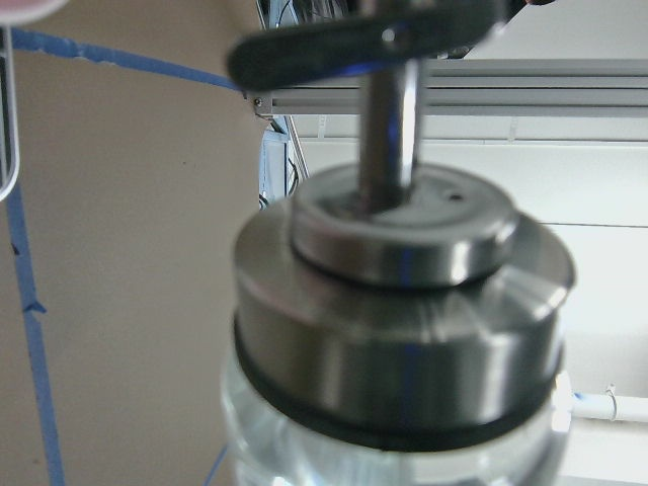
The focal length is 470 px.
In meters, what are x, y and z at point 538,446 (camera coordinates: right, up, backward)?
(0.131, -0.126, -0.288)

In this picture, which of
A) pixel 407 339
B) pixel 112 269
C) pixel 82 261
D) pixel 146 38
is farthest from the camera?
pixel 146 38

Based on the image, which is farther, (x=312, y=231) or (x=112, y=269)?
(x=112, y=269)

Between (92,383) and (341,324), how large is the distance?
0.190m

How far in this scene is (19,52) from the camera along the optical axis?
0.724 ft

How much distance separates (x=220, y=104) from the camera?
1.549 ft

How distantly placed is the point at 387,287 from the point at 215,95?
33.5 centimetres

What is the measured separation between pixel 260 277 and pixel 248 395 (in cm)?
8.2

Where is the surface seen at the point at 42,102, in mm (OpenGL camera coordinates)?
(-143, 70, -236)

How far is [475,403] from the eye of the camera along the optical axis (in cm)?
19.8

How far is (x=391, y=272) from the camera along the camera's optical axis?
196mm

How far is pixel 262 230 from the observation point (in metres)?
0.248

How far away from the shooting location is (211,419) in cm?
48.4

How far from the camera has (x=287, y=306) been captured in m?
0.193

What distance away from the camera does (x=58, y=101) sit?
0.248 m

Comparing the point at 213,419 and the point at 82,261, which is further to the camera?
the point at 213,419

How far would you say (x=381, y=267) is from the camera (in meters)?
0.196

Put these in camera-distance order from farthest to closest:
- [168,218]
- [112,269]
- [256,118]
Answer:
1. [256,118]
2. [168,218]
3. [112,269]

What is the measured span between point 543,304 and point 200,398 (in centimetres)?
34.3

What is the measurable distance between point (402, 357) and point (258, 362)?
0.068 meters

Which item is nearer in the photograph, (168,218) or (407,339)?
(407,339)

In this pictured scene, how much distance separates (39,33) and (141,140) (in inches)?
4.08

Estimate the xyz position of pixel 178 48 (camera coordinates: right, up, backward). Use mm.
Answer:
(-119, 158, -382)
